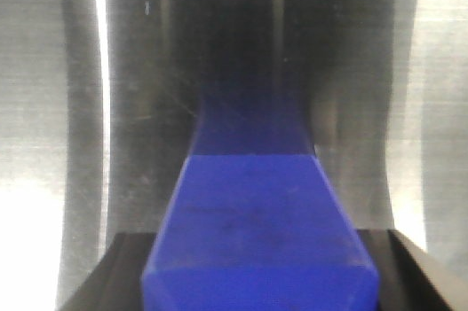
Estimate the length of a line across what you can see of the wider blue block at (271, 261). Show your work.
Real span: about 3.7 cm
Edges: (148, 261), (370, 261)
Span in the image = 370 - 148 = 222 px
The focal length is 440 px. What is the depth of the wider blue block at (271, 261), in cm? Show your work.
Depth = focal length * real span / span in the image = 440 * 3.7 / 222 = 7.3 cm
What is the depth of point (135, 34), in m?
0.139
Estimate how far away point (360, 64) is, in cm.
14.4
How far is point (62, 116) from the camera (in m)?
0.146
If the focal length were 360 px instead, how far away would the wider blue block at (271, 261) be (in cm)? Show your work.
Depth = focal length * real span / span in the image = 360 * 3.7 / 222 = 6.0 cm
